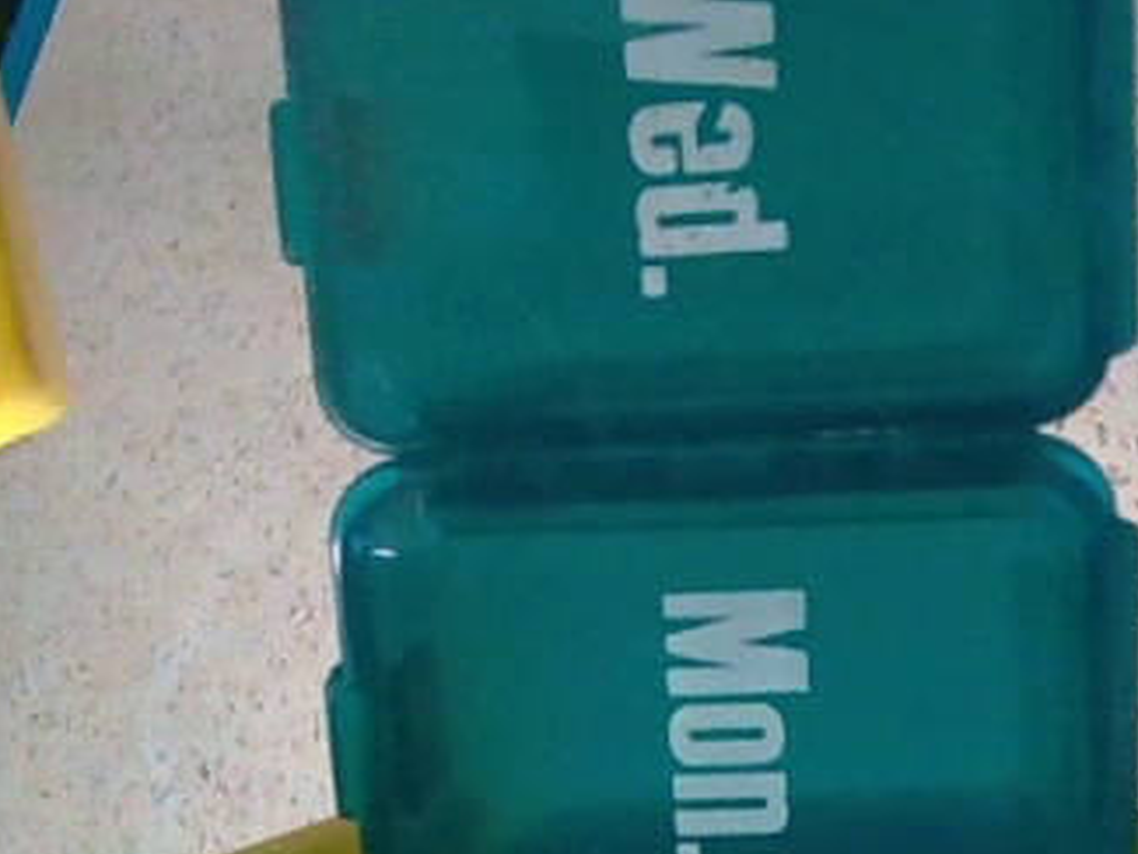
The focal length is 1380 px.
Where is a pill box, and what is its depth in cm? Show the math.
Position in the image: (705, 131)
Edge pixels: (274, 153), (1131, 113)
Apparent span = √((1131 - 274)² + (153 - 113)²) = 858 px
Physical span ≈ 4.1 cm
Depth = focal length · physical span / apparent span = 1380 · 4.1 / 858 = 6.6 cm
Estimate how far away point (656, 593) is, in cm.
6.6
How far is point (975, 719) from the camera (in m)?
0.067
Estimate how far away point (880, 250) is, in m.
0.064
